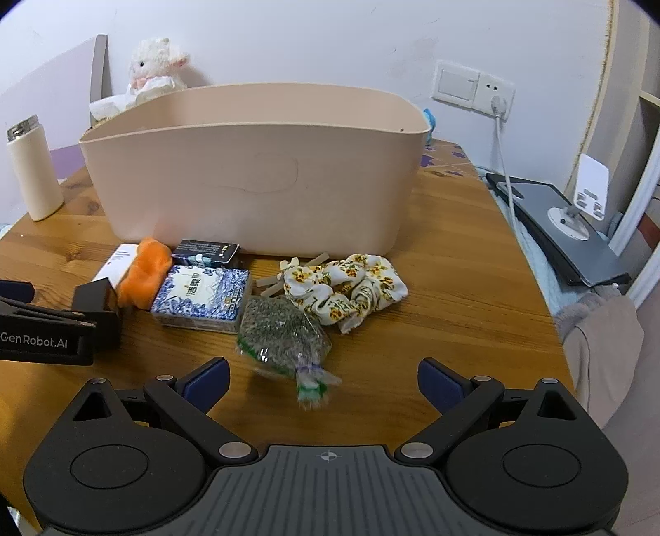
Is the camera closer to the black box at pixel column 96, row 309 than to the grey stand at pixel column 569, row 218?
yes
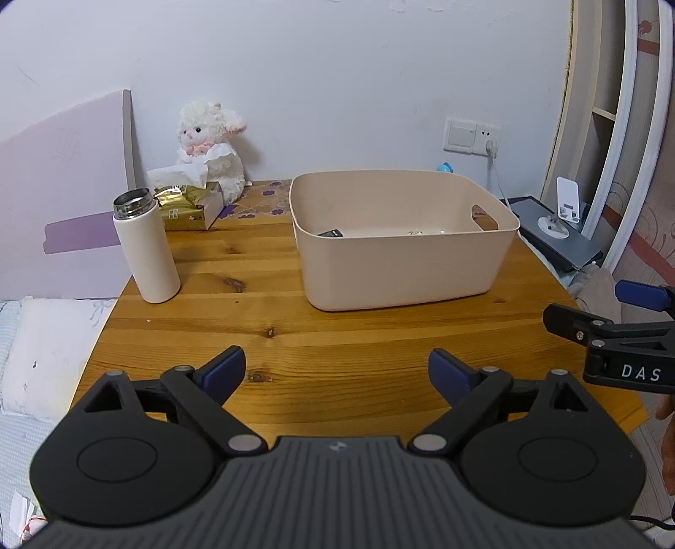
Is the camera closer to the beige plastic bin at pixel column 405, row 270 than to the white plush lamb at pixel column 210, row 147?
yes
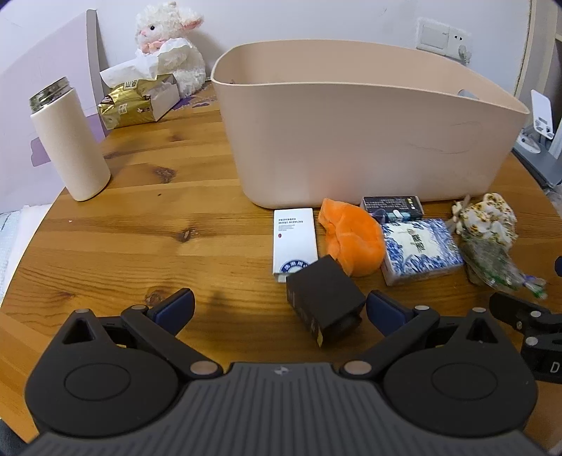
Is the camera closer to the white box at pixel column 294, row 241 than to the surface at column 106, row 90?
yes
